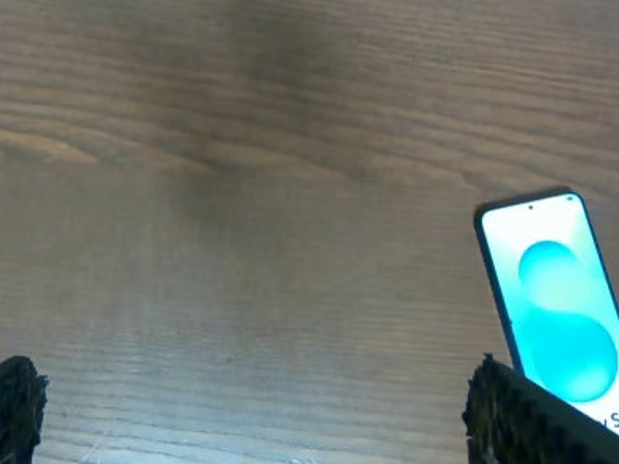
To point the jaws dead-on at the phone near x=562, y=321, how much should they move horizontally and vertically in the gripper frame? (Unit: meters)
0.190 to the right, 0.135 down

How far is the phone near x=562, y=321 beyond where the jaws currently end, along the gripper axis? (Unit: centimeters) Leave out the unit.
18.7

